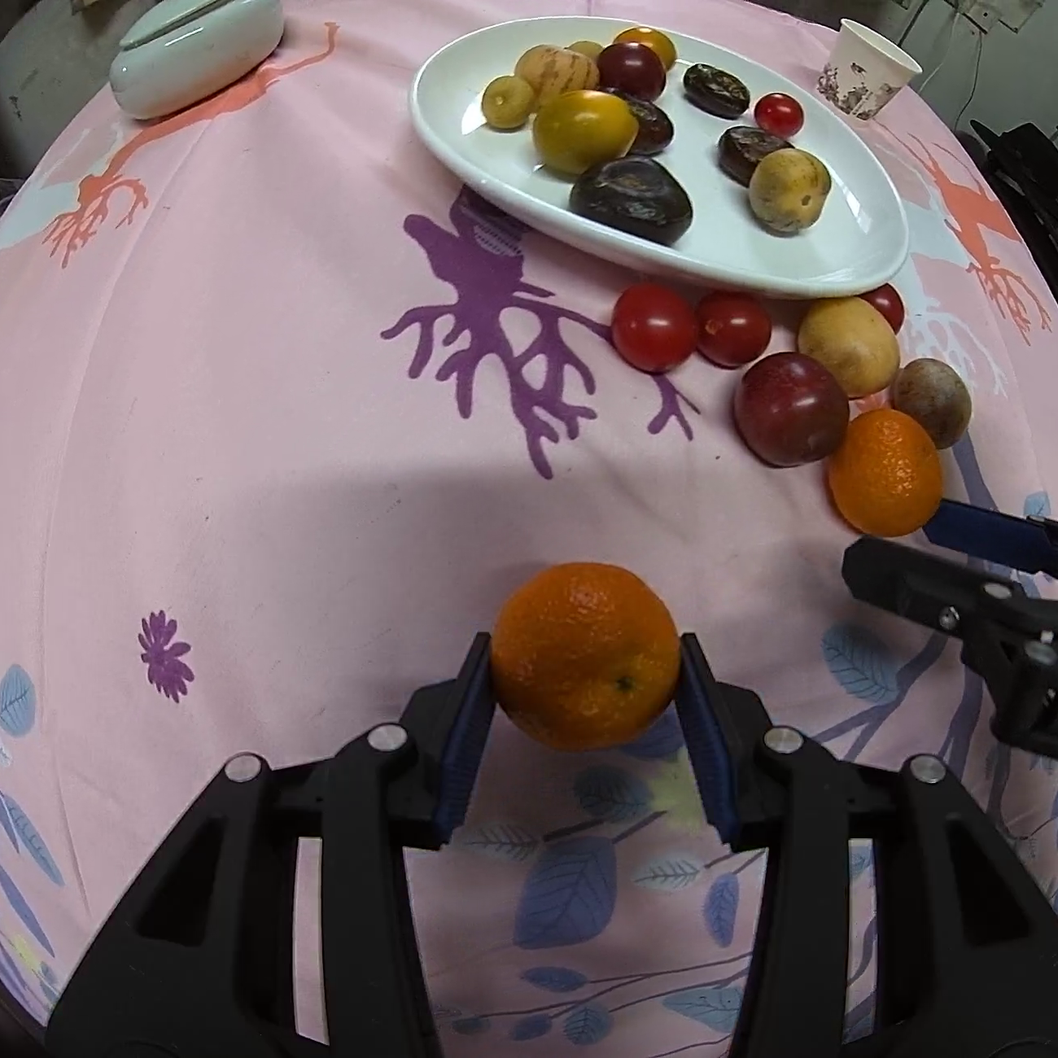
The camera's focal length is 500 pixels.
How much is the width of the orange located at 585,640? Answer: 4 cm
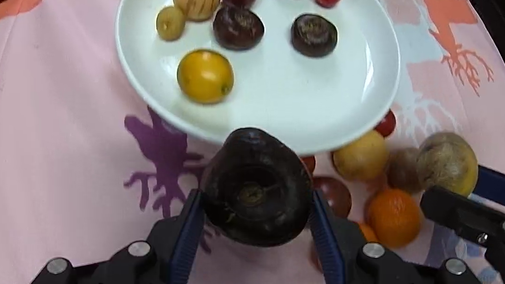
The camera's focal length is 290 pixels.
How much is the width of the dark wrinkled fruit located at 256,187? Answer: 5 cm
